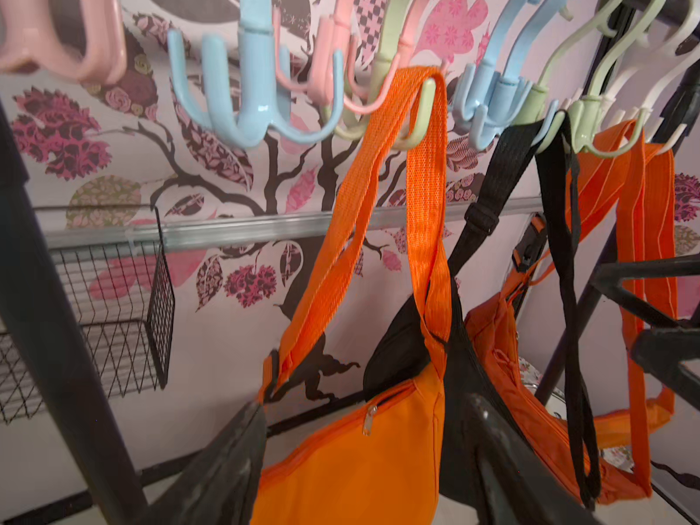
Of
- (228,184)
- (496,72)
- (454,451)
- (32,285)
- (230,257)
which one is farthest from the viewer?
(230,257)

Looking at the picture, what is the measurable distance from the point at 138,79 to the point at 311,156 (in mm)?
218

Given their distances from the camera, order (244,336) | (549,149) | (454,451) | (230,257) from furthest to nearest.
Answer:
(244,336) > (230,257) > (454,451) > (549,149)

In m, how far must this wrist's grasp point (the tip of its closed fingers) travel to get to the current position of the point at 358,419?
0.28

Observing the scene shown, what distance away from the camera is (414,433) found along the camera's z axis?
0.34 meters

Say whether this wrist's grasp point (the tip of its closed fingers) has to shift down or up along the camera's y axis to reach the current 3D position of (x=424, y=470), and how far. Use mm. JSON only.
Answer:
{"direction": "down", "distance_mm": 173}

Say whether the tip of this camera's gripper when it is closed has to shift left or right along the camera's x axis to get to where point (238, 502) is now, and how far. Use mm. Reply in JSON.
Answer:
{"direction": "left", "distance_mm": 33}

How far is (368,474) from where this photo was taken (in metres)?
0.34

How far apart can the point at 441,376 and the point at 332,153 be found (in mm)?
335

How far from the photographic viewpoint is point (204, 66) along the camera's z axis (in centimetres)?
10.4

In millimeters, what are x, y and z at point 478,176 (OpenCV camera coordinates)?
(279, -174, 620)

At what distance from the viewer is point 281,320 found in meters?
0.57

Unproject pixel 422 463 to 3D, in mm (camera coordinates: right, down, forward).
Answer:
(83, 213, 338)

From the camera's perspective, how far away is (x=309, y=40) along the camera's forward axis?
0.37m

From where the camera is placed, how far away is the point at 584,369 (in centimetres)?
73.3

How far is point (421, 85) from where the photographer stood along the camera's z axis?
16.1cm

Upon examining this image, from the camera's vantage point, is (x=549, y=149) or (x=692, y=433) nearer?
(x=549, y=149)

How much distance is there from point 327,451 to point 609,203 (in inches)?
16.58

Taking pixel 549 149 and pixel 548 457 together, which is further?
pixel 548 457

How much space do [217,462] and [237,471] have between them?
0.01 metres

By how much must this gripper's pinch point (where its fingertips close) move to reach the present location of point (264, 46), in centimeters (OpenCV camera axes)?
(-4.0, -13.5, 2.8)

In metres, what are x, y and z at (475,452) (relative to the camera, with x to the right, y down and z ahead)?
(0.036, 0.051, 0.085)

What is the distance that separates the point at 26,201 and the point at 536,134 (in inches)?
12.13

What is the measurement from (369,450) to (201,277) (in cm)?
33.4

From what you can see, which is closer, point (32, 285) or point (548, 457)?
point (32, 285)

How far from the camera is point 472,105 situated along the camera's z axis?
0.689ft

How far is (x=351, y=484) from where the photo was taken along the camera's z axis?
33.8 centimetres
